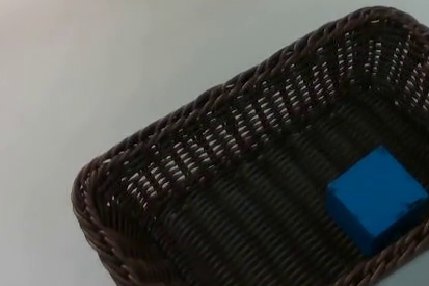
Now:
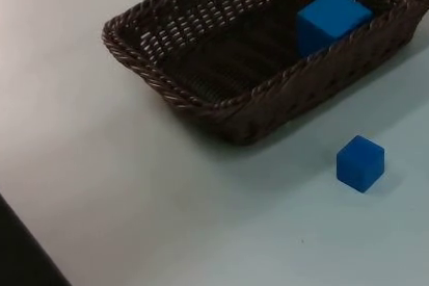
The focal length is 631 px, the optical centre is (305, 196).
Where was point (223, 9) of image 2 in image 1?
[237, 131]
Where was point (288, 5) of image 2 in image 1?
[322, 111]
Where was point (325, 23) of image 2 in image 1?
[363, 209]
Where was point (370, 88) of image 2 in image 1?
[413, 269]
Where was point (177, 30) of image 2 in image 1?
[174, 164]
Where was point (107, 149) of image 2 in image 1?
out of view
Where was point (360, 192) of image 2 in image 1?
out of view
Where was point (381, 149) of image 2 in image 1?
out of view
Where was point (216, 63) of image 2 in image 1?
[222, 206]
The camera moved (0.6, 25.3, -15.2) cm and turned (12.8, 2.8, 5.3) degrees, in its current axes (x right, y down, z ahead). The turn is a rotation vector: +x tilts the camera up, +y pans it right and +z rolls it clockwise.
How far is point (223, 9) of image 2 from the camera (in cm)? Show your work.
Same point in image 1: (237, 131)
Lens distortion: small
Without the rotation = (237, 131) rotated by (-12.8, -2.8, -5.3) degrees = (206, 281)
Shift in y = 281 - 9 = 272 px
Pixels from centre = 281 - 196 = 85 px
Depth = (focal length * move down - pixels from centre * move ahead) / shift = (631 * 25.3 - 85 * (-15.2)) / 272 = (15964.3 - (-1292)) / 272 = 17256.3 / 272 = 63.4 cm
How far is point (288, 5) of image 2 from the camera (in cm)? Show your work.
Same point in image 1: (322, 111)
Lens distortion: small
Without the rotation = (322, 111) rotated by (-12.8, -2.8, -5.3) degrees = (290, 253)
Shift in y = 253 - 5 = 248 px
Pixels from centre = 253 - 196 = 57 px
Depth = (focal length * move down - pixels from centre * move ahead) / shift = (631 * 25.3 - 57 * (-15.2)) / 248 = (15964.3 - (-866.4)) / 248 = 16830.7 / 248 = 67.9 cm
